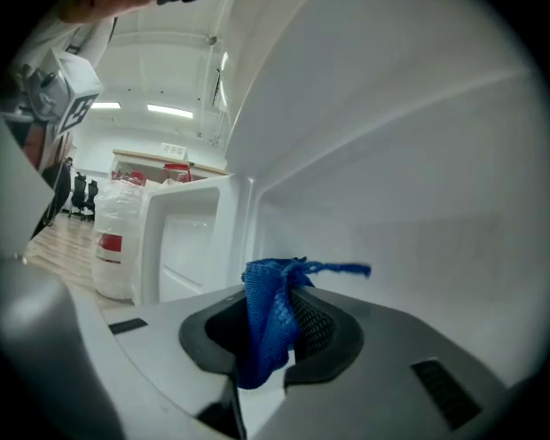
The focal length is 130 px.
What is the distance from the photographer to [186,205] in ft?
0.730

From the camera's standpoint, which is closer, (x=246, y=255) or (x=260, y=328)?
(x=260, y=328)

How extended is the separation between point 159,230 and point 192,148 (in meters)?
5.180

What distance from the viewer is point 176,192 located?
0.682ft

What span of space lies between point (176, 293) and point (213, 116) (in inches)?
175.34

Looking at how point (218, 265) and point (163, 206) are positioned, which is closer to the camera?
point (218, 265)

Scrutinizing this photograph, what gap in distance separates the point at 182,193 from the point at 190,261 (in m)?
0.118

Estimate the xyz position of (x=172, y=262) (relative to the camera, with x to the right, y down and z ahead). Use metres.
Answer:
(-0.211, 0.087, 0.231)

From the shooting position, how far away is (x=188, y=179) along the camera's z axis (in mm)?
452

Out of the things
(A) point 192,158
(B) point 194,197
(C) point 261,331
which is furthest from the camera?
(A) point 192,158

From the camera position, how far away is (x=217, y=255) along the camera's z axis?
0.152m

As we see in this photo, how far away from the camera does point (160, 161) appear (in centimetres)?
71.5

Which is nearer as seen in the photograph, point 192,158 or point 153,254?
point 153,254

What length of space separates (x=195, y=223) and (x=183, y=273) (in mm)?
99

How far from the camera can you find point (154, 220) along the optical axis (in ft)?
0.849

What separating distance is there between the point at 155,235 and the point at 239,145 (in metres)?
0.312

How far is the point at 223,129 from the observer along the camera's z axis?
3529 millimetres

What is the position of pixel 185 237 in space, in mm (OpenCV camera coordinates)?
(-165, 32, 221)

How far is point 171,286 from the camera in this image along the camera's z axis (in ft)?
0.735

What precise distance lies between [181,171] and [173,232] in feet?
1.067

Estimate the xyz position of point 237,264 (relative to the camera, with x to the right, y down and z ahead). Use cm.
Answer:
(-4.4, 5.2, 14.8)

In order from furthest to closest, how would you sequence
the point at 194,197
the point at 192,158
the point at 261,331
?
the point at 192,158 → the point at 194,197 → the point at 261,331

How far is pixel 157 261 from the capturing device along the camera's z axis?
0.257 meters
